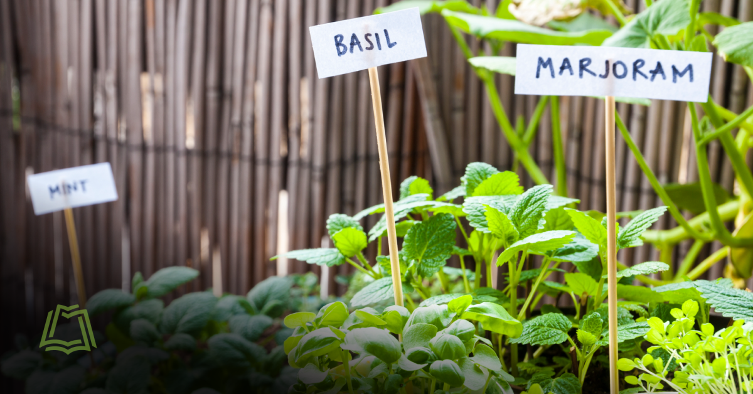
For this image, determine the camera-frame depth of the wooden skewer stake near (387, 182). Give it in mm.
257 millimeters.

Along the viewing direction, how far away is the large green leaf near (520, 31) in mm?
372 millimeters.

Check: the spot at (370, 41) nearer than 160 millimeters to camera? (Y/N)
N.

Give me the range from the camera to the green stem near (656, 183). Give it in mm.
339 millimeters.

